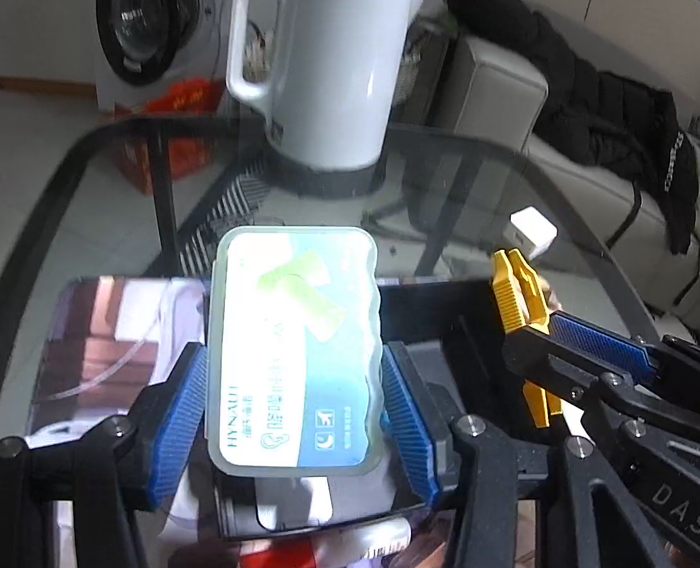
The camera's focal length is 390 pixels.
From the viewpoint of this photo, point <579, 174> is 84.6 centimetres away.
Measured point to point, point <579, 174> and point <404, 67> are 53.0 centimetres apart.
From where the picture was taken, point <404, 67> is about 87.1 centimetres away.
